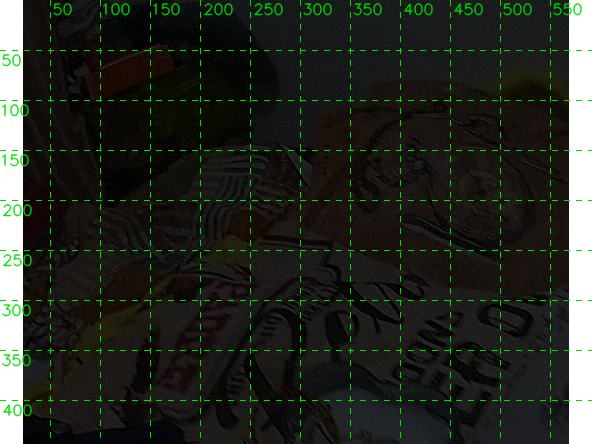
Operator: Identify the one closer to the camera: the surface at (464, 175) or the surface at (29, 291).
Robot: The surface at (464, 175)
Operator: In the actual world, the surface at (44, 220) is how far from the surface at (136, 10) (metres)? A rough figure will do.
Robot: 0.75 m
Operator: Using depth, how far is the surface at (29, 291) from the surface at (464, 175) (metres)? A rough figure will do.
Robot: 0.79 m
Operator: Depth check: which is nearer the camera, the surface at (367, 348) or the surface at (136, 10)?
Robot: The surface at (367, 348)
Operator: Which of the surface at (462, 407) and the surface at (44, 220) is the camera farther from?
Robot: The surface at (44, 220)
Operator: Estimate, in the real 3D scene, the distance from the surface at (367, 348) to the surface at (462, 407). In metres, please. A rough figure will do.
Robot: 0.08 m
